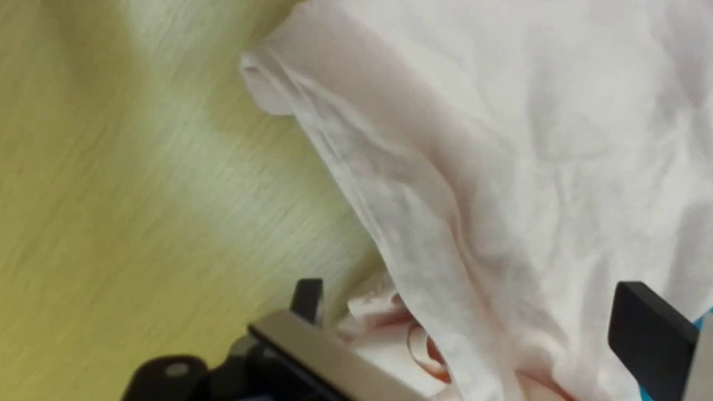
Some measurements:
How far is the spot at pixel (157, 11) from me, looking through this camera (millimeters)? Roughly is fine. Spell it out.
Two hundred twenty-one millimetres

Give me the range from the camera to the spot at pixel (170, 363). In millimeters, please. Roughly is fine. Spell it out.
One hundred three millimetres

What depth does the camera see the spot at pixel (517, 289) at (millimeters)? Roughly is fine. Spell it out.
Two hundred nine millimetres

